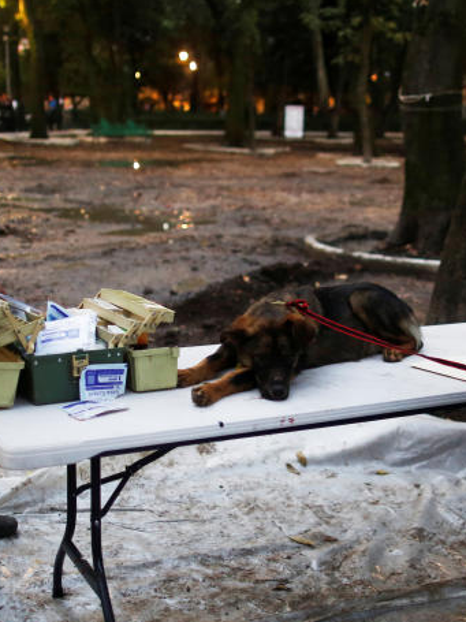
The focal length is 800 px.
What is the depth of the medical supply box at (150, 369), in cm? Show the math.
Endpoints: (128, 369), (178, 369)
Physical span ≈ 20.3 cm
Span in the image = 178 - 128 = 50 px
Distance from the camera = focal length * physical span / span in the image = 800 * 20.3 / 50 = 324.8 cm
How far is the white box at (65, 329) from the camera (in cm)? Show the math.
Endpoints: (36, 338), (96, 337)
Physical span ≈ 23.2 cm
Span in the image = sqrt((96 - 36)^2 + (338 - 337)^2) = 60 px
Distance from the camera = focal length * physical span / span in the image = 800 * 23.2 / 60 = 309.3 cm
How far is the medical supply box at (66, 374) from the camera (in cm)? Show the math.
Endpoints: (21, 373), (126, 363)
Physical span ≈ 39.9 cm
Span in the image = sqrt((126 - 21)^2 + (373 - 363)^2) = 105 px
Distance from the camera = focal length * physical span / span in the image = 800 * 39.9 / 105 = 304.0 cm
